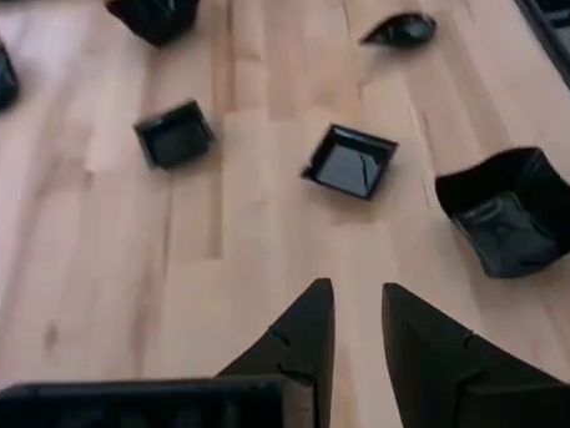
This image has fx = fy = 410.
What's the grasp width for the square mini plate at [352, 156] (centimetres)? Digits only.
6
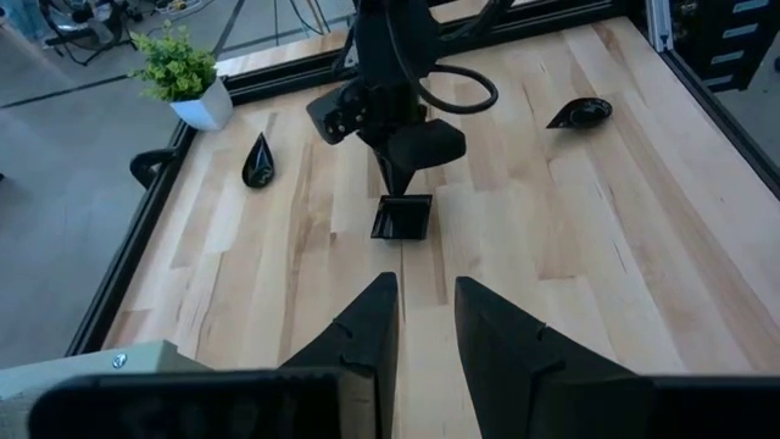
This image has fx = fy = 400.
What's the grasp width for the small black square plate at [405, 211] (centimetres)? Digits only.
6
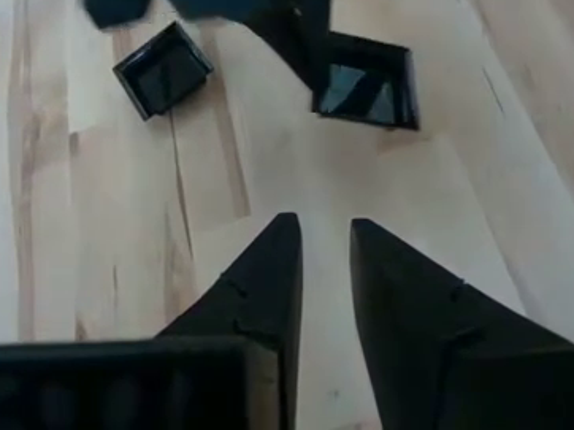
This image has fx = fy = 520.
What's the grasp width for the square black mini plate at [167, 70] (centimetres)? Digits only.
6
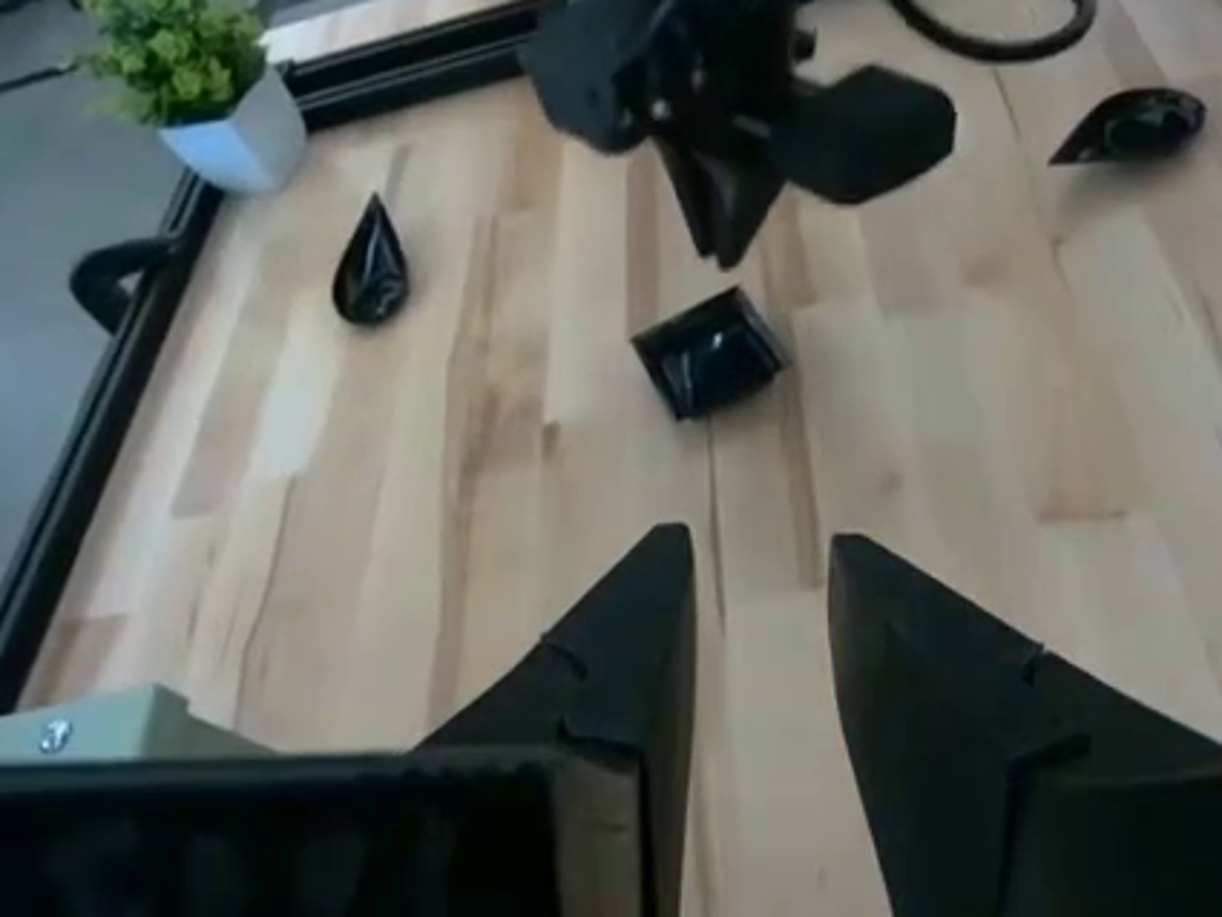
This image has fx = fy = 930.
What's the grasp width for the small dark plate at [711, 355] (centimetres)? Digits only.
6
